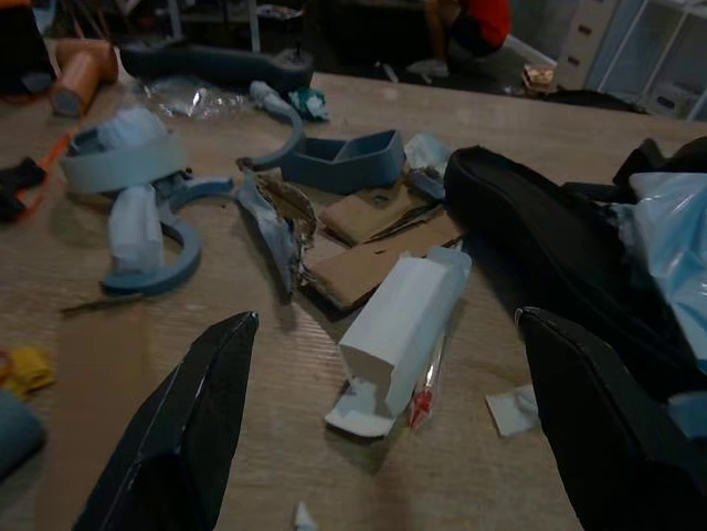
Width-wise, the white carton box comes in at 1.5 inches.
